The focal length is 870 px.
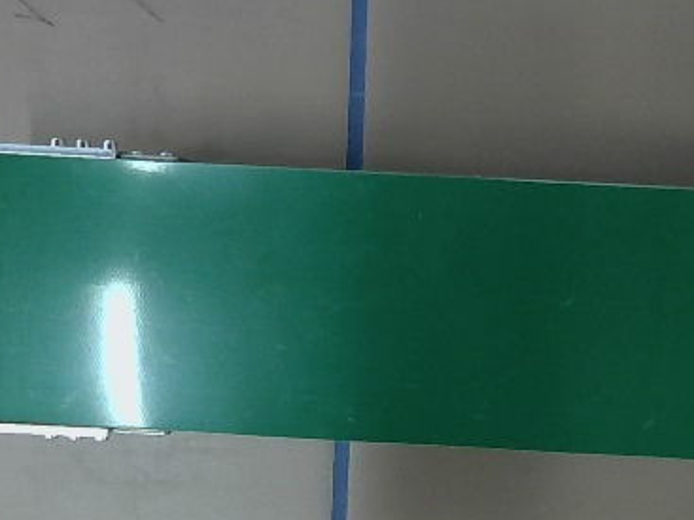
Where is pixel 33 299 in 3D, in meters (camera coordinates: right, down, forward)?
(-0.175, 0.022, 0.481)

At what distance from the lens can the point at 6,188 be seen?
47.7 centimetres

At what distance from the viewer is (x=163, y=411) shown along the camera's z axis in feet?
1.589

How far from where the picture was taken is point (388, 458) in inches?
21.93

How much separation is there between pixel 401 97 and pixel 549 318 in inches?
6.51

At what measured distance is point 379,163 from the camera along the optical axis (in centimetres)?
54.9

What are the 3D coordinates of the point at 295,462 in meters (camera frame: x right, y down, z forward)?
(-0.033, 0.130, 0.557)

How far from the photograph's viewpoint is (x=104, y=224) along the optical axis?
0.479 metres

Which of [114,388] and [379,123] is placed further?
[379,123]

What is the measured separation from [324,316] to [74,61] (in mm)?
227

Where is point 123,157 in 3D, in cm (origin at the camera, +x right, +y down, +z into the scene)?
(-12.3, -5.6, 48.1)

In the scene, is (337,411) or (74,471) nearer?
(337,411)

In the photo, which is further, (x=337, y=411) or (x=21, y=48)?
(x=21, y=48)

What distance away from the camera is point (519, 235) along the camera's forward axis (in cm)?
48.3

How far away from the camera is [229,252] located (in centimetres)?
48.1

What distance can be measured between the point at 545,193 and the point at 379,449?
194 mm

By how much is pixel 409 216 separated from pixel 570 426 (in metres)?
0.148

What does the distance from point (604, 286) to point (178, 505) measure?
0.977 feet

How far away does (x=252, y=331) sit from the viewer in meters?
0.483

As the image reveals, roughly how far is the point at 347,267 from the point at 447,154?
11.5 centimetres

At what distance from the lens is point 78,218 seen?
0.479m
